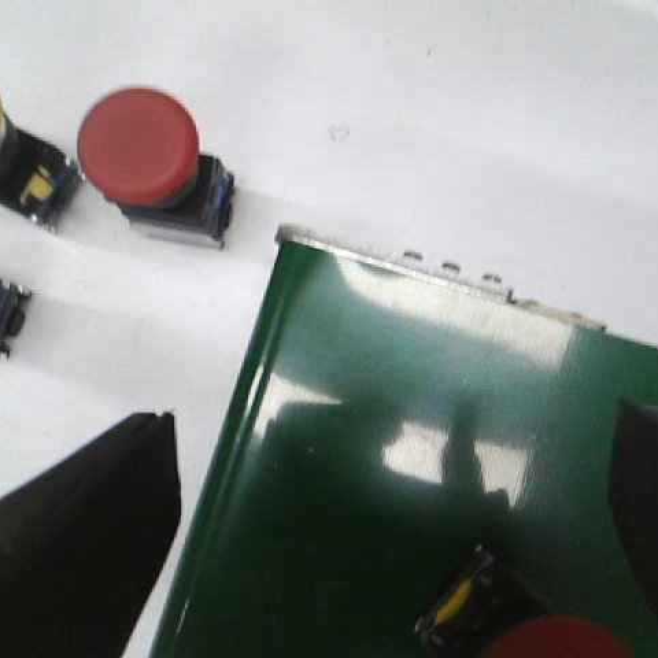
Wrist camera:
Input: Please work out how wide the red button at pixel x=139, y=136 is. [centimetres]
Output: 3.7 centimeters.
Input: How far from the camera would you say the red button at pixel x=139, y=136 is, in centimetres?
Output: 21.7 centimeters.
